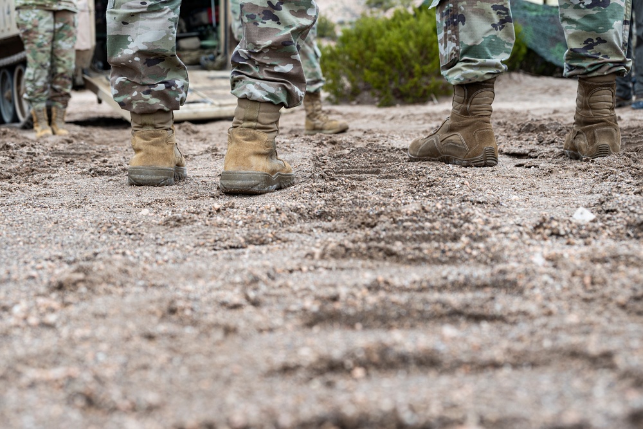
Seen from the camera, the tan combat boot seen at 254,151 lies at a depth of 226.5 cm.
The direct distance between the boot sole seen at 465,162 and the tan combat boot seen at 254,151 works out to 55.4 cm.
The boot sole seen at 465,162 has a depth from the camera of 246.7 cm.
